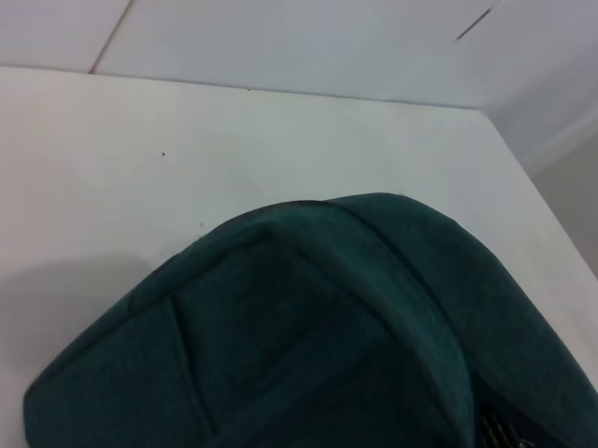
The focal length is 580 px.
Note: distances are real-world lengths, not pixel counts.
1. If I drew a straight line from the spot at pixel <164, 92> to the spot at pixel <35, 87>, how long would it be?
A string stretched from the spot at pixel <164, 92> to the spot at pixel <35, 87> would measure 10.1cm.
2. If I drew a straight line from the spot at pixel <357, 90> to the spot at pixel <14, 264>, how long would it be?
A string stretched from the spot at pixel <357, 90> to the spot at pixel <14, 264> would measure 41.7cm.
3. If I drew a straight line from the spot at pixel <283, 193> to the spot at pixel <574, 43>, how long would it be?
A string stretched from the spot at pixel <283, 193> to the spot at pixel <574, 43> would measure 50.7cm.
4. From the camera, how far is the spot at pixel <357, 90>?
The spot at pixel <357, 90> has a depth from the camera of 62.1cm.
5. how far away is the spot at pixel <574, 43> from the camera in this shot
The spot at pixel <574, 43> is at a depth of 75.8cm.
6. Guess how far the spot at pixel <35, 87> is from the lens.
Measured from the camera, the spot at pixel <35, 87> is 37.0cm away.
